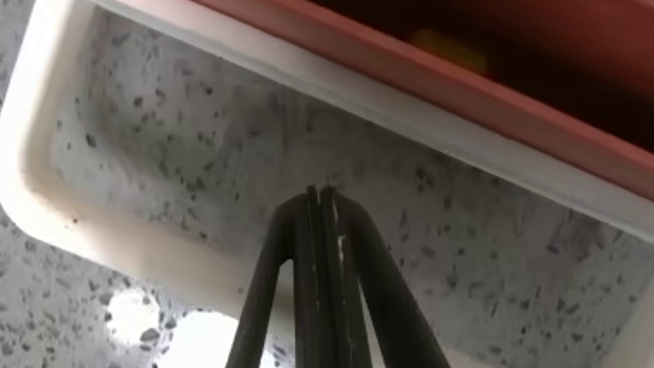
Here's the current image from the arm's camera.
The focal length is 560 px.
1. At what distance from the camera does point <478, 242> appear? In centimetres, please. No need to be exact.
Its depth is about 16 centimetres.
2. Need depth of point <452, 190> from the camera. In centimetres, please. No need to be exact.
The depth is 16 centimetres.
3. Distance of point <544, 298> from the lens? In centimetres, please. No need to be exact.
Estimated at 16 centimetres.
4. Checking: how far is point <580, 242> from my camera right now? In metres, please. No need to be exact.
I'd say 0.16 metres.
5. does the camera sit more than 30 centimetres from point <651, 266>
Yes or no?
no
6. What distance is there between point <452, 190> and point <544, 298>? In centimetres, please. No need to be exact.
It comes to 4 centimetres.
